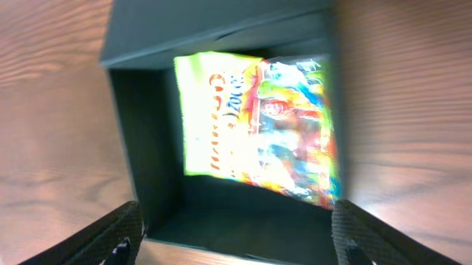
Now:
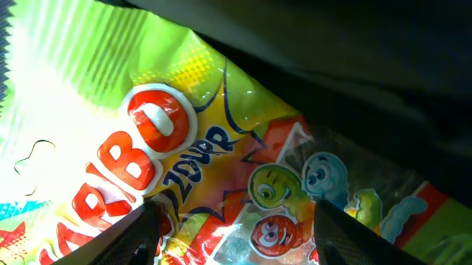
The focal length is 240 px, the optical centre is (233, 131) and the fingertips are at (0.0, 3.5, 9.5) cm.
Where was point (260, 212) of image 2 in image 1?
[265, 101]
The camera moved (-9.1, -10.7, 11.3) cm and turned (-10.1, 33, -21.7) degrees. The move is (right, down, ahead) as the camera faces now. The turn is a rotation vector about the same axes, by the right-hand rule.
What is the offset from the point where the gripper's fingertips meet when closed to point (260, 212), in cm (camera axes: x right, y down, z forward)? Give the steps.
In image 1: (265, 101)
Lens distortion: small
Without the rotation = (265, 101) rotated by (10.1, -33, 21.7) degrees = (141, 39)
Disparity in y = 39 - 212 = -173 px
Pixels from centre = 39 - 131 = -92 px
Depth = (focal length × move down - pixels from centre × move ahead) / disparity = (240 × (-10.7) - (-92) × 11.3) / (-173) = (-2568 - (-1039.6)) / (-173) = -1528.4 / (-173) = 8.8 cm
Right of the camera = (x - centre x) × depth / focal length = (260 - 233) × 8.8 / 240 = 1.0 cm
Down from the camera = (y - centre y) × depth / focal length = (212 - 131) × 8.8 / 240 = 3.0 cm
From the fingertips = (right, down, depth) - fingertips = (1.0, 3.0, 8.8) - (0.0, 3.5, 9.5) = (1.0, -0.5, -0.7) cm
If I closed now, would that point be between the fingertips? yes
